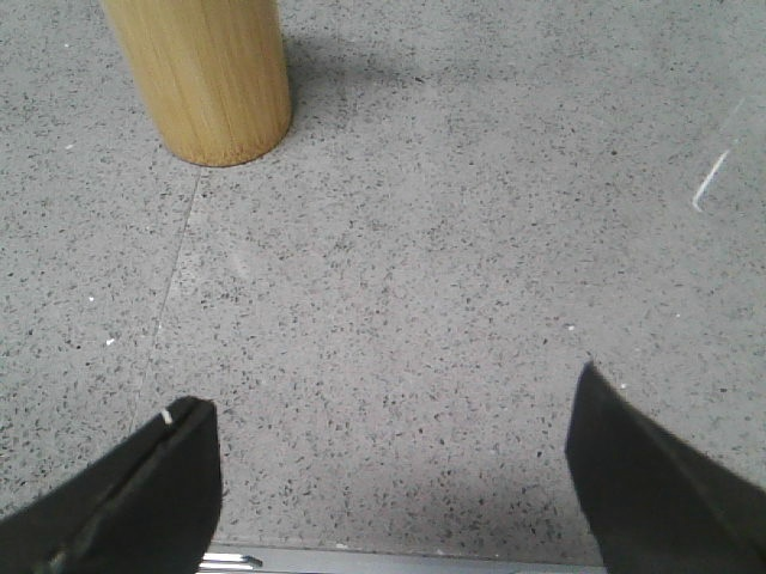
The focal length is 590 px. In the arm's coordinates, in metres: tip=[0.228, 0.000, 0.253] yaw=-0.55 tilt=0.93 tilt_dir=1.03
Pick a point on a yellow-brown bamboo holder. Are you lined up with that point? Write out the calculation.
Yellow-brown bamboo holder: pixel (206, 59)
Going straight down, the gripper lands at: (401, 547)
Offset right in the picture ≈ -0.082 m
Offset up in the picture ≈ 0.199 m
Picture right, in the arm's axes = (cos(yaw), sin(yaw)) = (cos(-0.55), sin(-0.55)) = (0.853, -0.523)
Picture up, in the arm's axes = (-sin(yaw), cos(yaw)) = (0.523, 0.853)
Move = offset right × picture right + offset up × picture up = -0.082 × (0.853, -0.523) + 0.199 × (0.523, 0.853) = (0.034, 0.213) m
Target = tip + move = (0.228, 0.000) + (0.034, 0.213) = (0.262, 0.213) m
Distance to move = √(0.034² + 0.213²) = 0.216 m
Lined up (within 0.02 m)? 0.216 ≥ 0.02, so no
